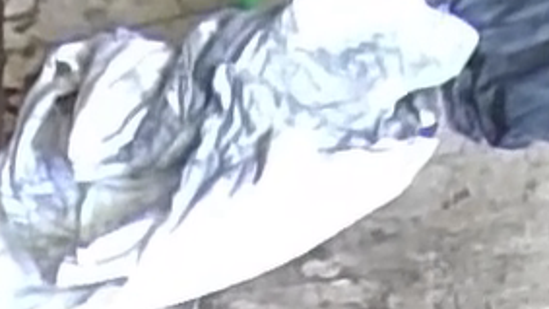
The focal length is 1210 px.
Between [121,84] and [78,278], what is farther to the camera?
[121,84]

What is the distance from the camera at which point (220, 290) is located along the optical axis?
0.51m

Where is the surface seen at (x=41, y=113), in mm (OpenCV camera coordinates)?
(-104, -18, 562)

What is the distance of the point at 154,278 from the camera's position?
497mm

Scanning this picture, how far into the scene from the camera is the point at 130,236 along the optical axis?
1.631 ft

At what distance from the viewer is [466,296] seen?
0.51m

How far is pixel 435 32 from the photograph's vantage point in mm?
561

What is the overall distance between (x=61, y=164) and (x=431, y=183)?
16.5cm

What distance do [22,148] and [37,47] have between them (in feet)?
0.24

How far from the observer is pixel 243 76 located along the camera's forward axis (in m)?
0.53

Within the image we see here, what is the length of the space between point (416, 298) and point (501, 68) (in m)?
0.13

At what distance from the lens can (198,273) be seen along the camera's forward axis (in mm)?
506

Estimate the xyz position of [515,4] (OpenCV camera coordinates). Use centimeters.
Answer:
(11.8, -7.4, 58.8)

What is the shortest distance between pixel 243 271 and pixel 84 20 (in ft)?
0.58

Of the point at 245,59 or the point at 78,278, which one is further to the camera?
the point at 245,59

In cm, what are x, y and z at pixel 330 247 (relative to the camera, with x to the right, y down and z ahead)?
(2.4, 4.0, 52.5)

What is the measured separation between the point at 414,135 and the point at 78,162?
148 mm

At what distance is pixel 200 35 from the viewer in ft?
1.76

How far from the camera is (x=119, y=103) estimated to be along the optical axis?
21.24 inches

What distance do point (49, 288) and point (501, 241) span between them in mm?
191
